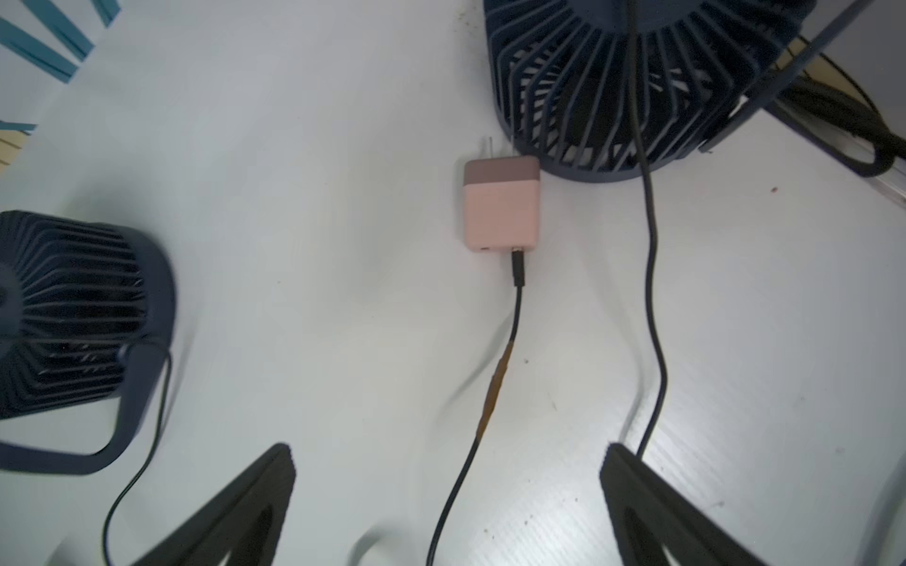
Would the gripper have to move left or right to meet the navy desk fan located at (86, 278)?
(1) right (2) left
2
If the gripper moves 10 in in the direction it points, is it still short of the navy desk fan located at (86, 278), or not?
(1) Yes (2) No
2
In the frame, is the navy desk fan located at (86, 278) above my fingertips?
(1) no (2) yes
2
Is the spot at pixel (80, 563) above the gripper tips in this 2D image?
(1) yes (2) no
2
